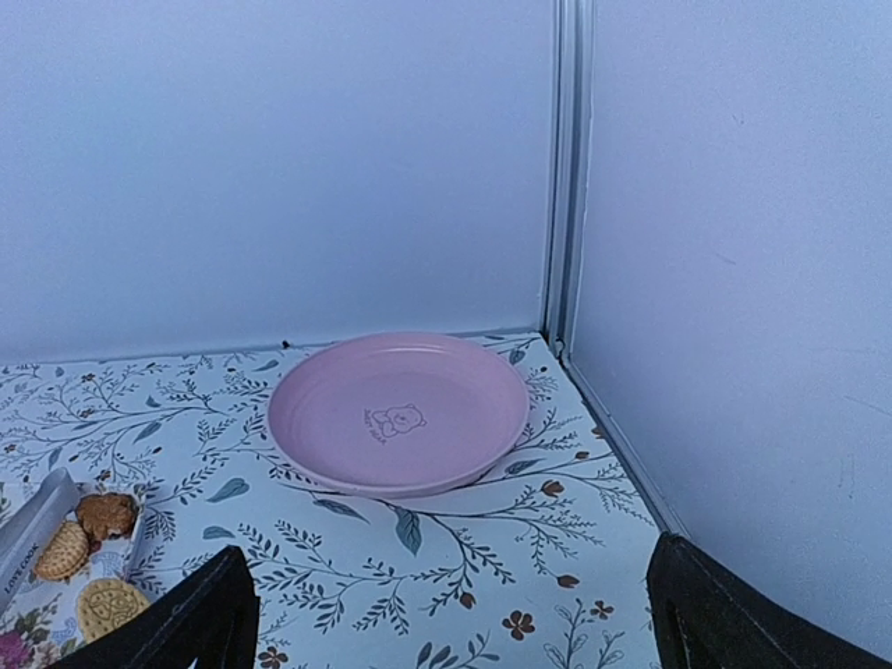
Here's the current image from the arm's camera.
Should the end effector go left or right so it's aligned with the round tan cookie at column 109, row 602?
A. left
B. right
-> A
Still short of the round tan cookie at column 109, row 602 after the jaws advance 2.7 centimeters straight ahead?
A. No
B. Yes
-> B
